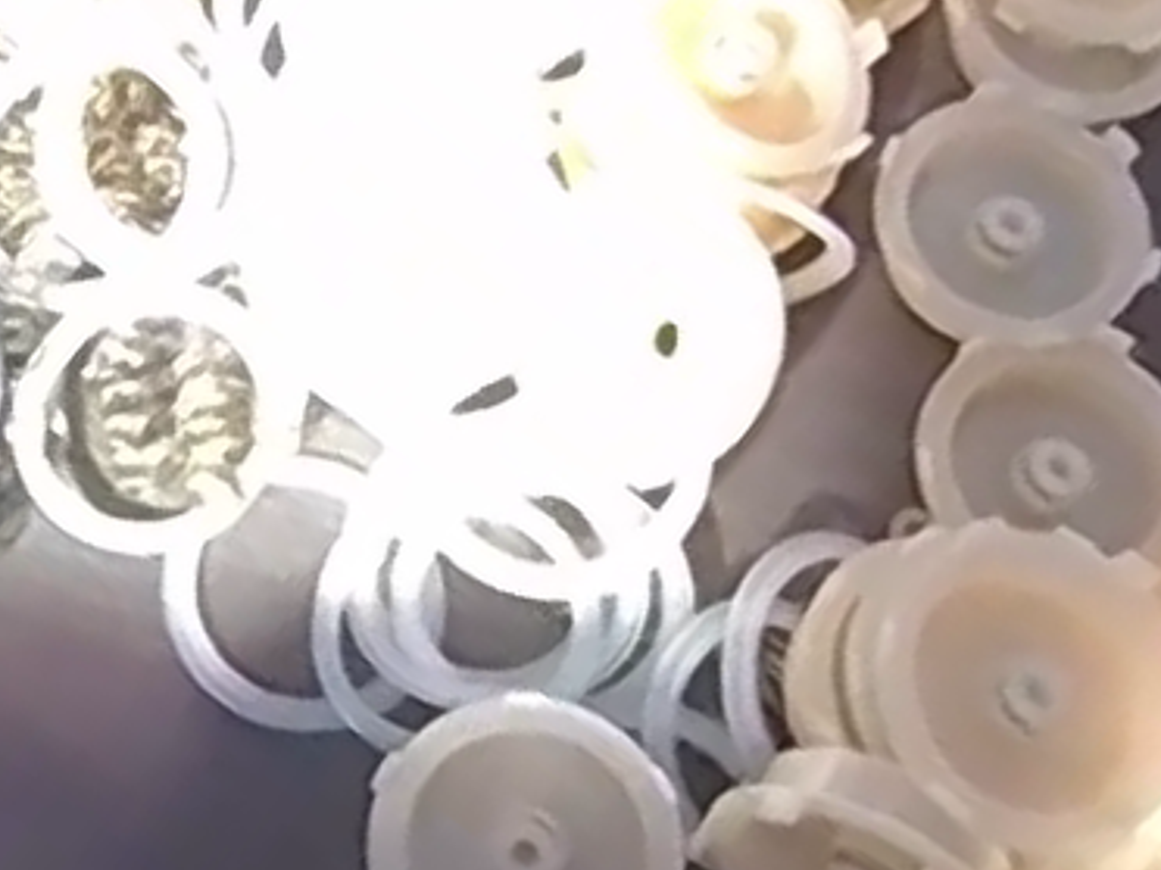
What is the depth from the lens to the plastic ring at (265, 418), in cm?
38.5
